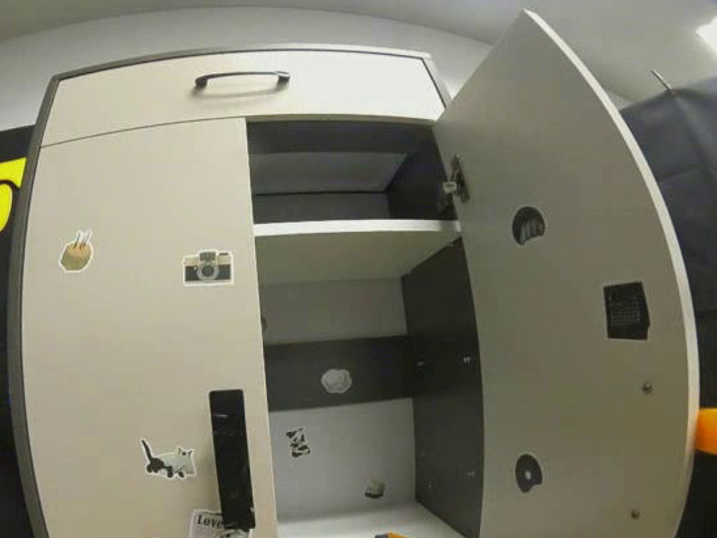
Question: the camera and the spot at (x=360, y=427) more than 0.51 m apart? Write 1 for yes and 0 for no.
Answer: 1

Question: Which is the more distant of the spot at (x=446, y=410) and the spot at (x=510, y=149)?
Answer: The farther one is the spot at (x=446, y=410).

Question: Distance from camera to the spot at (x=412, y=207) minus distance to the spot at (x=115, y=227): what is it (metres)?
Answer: The spot at (x=412, y=207) sits 0.258 m further back.

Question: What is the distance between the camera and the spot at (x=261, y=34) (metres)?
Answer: Approximately 1.396 m.

